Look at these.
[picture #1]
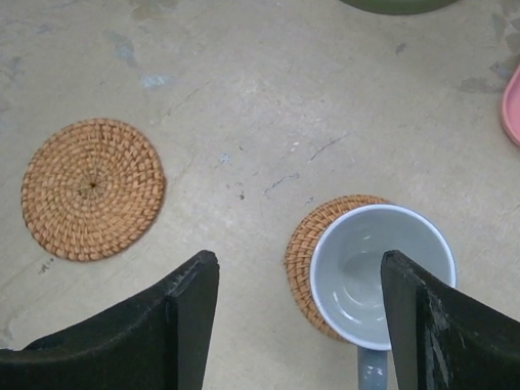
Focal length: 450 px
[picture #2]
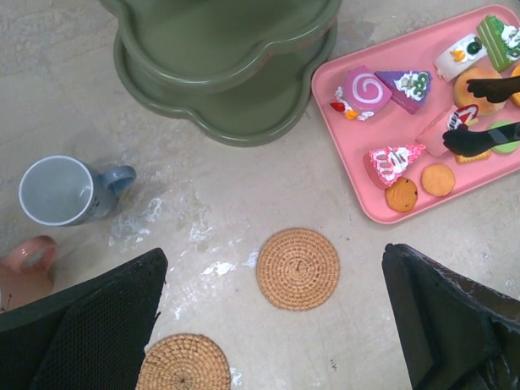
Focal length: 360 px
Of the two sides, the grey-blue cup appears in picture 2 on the left.
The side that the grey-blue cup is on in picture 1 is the right.
